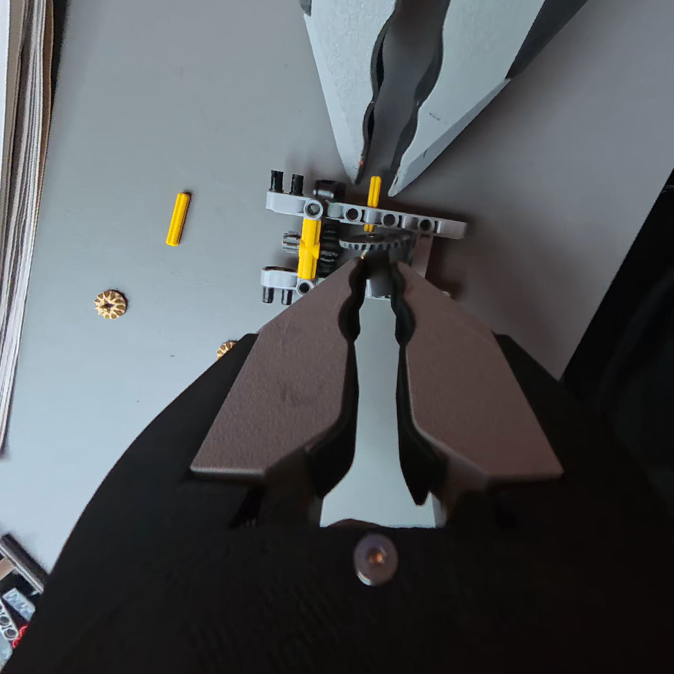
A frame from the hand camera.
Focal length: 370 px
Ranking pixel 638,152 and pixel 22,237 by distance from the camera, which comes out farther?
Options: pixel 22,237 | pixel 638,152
pixel 22,237

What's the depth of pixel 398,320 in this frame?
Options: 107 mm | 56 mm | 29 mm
107 mm

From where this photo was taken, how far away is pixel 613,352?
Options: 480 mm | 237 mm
237 mm

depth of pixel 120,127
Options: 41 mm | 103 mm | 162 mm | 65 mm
162 mm

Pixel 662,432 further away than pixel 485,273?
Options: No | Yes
Yes

